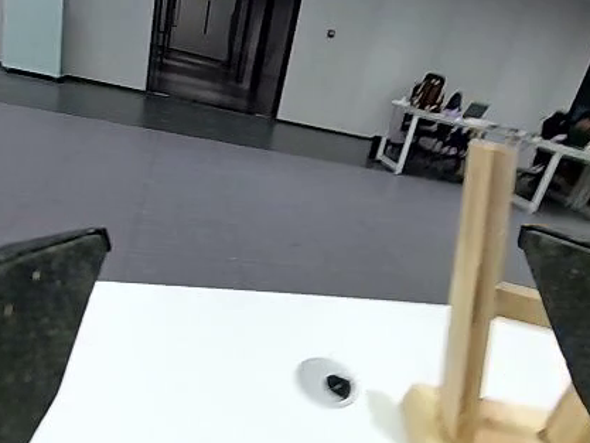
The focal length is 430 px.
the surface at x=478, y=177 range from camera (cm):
28.8
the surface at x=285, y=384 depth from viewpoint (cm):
39.3
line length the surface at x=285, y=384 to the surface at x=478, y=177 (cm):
24.9
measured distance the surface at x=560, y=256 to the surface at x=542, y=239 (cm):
0.7
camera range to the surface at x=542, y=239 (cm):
8.3
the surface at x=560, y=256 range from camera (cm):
7.7
